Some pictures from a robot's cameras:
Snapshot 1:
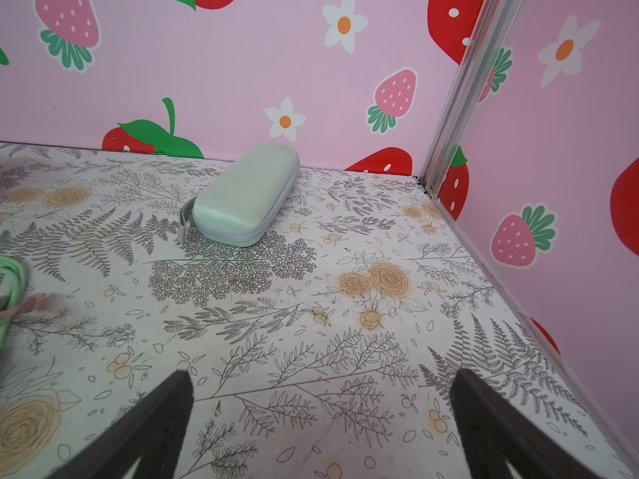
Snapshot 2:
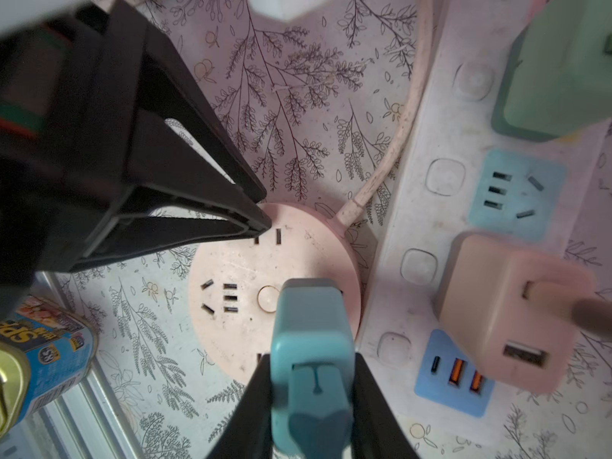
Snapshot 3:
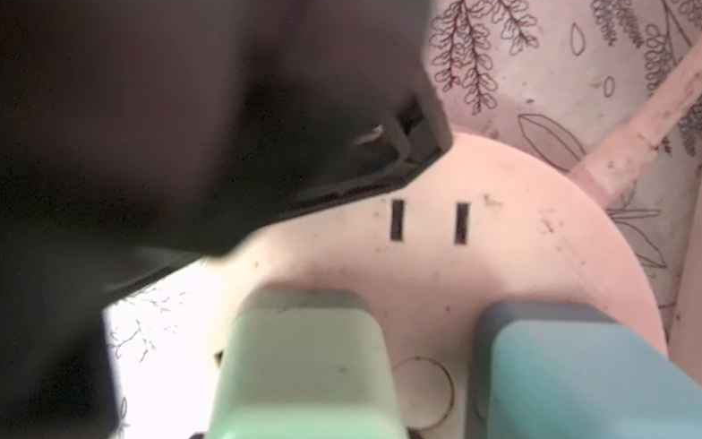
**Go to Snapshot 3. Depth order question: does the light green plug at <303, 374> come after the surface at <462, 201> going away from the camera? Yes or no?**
No

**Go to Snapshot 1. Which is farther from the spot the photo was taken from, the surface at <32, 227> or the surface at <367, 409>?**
The surface at <32, 227> sits farther back.

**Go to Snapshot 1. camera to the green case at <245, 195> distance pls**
Somewhere near 280 mm.

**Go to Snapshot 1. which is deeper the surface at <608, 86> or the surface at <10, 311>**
The surface at <608, 86>, I'd say.

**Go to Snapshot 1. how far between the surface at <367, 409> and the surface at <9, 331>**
Straight line: 253 mm.

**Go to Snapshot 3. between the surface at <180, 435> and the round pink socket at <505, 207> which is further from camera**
The surface at <180, 435>.

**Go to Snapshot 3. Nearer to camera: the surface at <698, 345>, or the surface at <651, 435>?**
The surface at <651, 435>.

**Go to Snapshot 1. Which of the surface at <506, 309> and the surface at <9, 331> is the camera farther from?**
I think the surface at <506, 309>.

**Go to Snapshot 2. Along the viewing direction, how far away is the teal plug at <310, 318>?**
84 mm from the camera.

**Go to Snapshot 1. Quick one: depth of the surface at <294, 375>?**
Depth: 196 mm.

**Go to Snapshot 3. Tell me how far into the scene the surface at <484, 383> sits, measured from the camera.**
The surface at <484, 383> sits about 120 mm away.

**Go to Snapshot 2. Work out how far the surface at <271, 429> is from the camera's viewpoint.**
73 mm, roughly.

